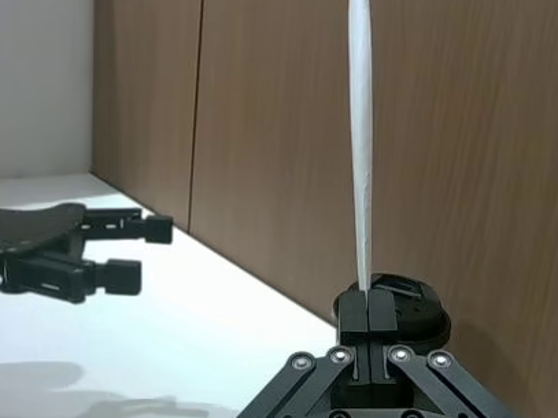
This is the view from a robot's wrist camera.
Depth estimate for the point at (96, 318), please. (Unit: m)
0.553
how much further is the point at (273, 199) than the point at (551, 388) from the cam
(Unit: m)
0.235
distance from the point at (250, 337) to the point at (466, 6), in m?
0.360
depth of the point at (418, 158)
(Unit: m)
0.460
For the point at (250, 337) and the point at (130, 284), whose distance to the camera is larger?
point at (250, 337)
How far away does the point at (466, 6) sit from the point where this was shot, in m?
0.403
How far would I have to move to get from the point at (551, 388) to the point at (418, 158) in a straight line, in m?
0.210
